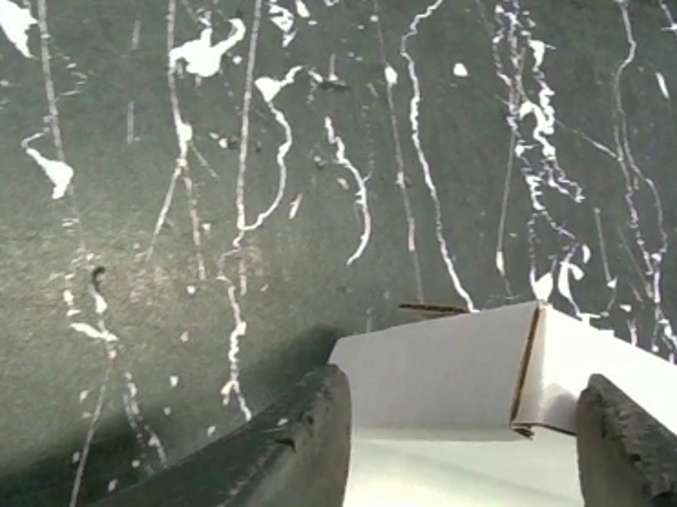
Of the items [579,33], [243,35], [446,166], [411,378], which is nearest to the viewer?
[411,378]

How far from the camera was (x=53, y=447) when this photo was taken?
17.7cm

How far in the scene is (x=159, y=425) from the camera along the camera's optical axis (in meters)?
0.188

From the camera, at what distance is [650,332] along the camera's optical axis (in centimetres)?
27.4

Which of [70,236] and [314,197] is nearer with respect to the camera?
[70,236]

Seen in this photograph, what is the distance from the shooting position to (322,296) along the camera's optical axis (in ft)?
0.696

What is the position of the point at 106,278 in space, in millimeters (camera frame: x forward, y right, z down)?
(187, -51, 6)

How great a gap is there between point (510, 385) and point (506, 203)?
11.2cm

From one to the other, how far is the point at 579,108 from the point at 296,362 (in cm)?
14.0

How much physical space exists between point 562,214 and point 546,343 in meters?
0.125

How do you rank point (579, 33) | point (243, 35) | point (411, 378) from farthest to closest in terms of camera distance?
point (579, 33) > point (243, 35) > point (411, 378)

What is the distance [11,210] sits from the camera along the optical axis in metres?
0.180

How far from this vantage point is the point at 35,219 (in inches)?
7.18

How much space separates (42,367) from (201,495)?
0.335ft

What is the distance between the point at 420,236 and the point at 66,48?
0.102 meters

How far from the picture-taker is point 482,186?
24.5 centimetres

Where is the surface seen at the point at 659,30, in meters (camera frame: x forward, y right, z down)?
(0.301, 0.128, -0.089)

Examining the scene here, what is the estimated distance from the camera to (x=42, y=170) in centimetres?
18.4

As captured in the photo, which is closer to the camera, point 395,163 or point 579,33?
point 395,163

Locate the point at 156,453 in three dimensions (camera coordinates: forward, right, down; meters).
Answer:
(0.187, -0.040, 0.046)

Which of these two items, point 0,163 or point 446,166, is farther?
point 446,166

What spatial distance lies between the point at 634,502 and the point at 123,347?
134 millimetres

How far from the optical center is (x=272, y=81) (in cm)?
21.5
